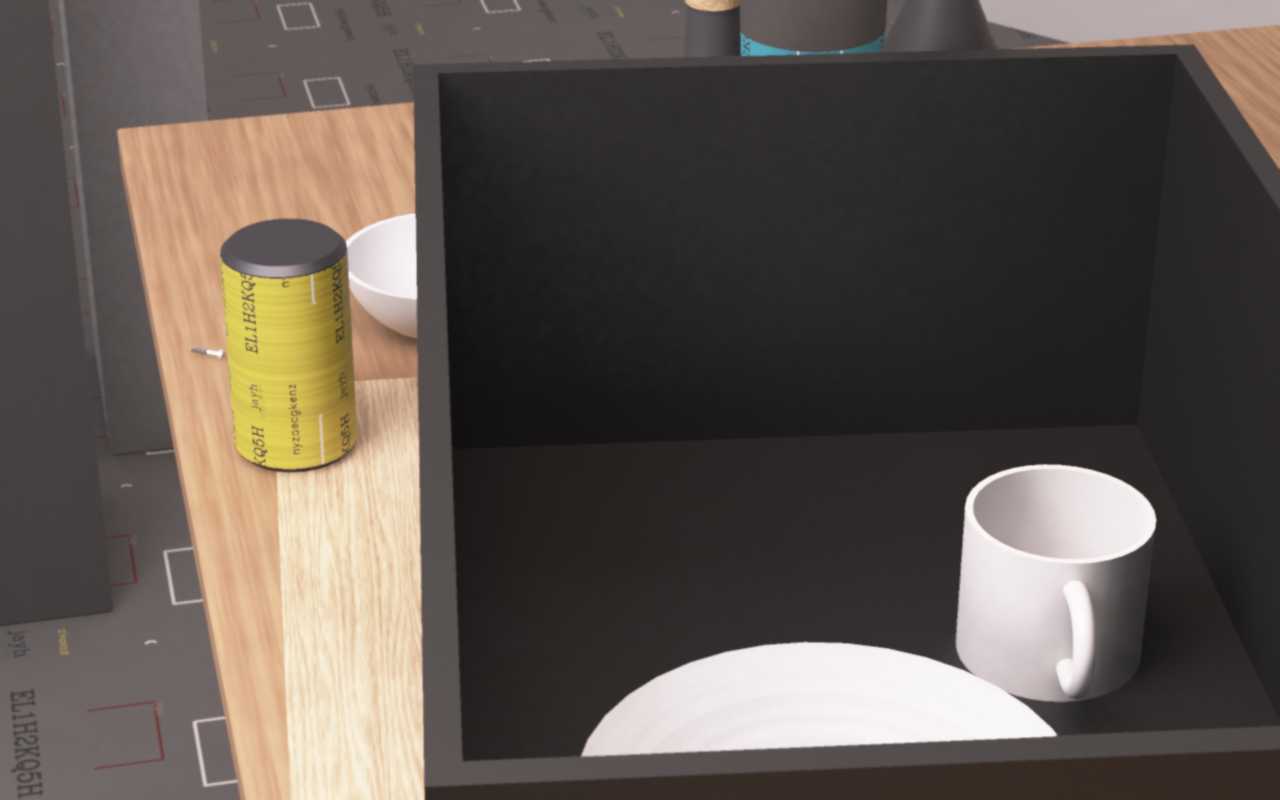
depth to the mug at (1053, 602): 4 feet
farther one between the spot at (172, 631) and the spot at (636, 310): The spot at (172, 631)
camera depth of the can at (289, 344): 5 feet
the spot at (319, 300) depth value: 5 feet
the spot at (474, 415) distance from viewpoint: 5 feet
farthest of the spot at (1117, 588) and the spot at (846, 471): The spot at (846, 471)
the spot at (799, 455) depth value: 5 feet
